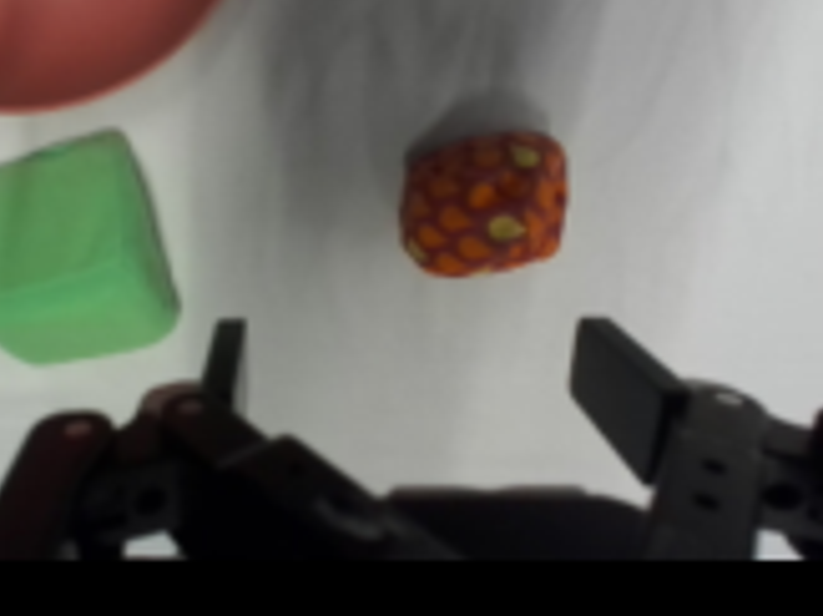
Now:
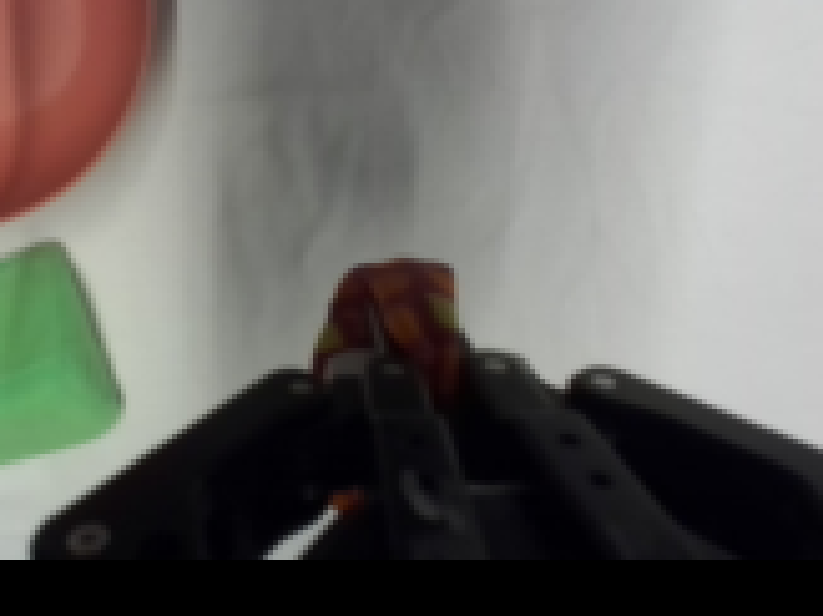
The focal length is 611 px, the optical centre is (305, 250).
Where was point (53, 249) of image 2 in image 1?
[114, 139]
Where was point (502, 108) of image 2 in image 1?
[643, 7]
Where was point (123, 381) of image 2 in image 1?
[180, 285]
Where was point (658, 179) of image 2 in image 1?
[811, 106]
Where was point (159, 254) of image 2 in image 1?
[228, 153]
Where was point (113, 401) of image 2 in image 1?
[170, 306]
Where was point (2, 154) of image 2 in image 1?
[60, 23]
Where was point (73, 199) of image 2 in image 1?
[136, 83]
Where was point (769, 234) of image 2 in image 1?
out of view
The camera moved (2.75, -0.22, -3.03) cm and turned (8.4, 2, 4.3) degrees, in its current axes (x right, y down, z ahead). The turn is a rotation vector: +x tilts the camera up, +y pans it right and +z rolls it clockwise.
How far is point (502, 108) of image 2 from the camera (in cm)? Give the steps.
In image 1: (643, 7)
Lens distortion: small
Corrected for the turn = (643, 7) rotated by (-8.4, -2, -4.3) degrees = (586, 87)
Shift in x = 586 - 502 = 84 px
Pixels from centre = 586 - 305 = 281 px
Depth = (focal length · move right - pixels from centre · move ahead) / shift = (611 · 2.75 - 281 · (-3.03)) / 84 = (1680.25 - (-851.43)) / 84 = 2531.68 / 84 = 30.1 cm
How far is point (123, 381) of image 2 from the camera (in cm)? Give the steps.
In image 1: (180, 285)
Lens distortion: small
Corrected for the turn = (180, 285) rotated by (-8.4, -2, -4.3) degrees = (161, 387)
Shift in x = 161 - 123 = 38 px
Pixels from centre = 161 - 305 = -144 px
Depth = (focal length · move right - pixels from centre · move ahead) / shift = (611 · 2.75 - (-144) · (-3.03)) / 38 = (1680.25 - 436.32) / 38 = 1243.93 / 38 = 32.7 cm
